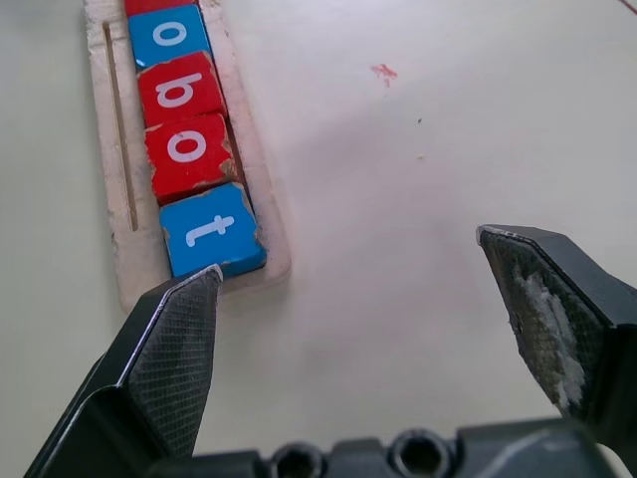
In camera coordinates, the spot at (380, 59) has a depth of 181 millimeters.
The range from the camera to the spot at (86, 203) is 147 millimeters.
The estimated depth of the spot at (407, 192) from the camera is 156 millimeters.
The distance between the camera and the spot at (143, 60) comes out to 157 millimeters.
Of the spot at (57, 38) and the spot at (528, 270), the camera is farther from the spot at (57, 38).
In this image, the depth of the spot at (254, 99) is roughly 165 millimeters.
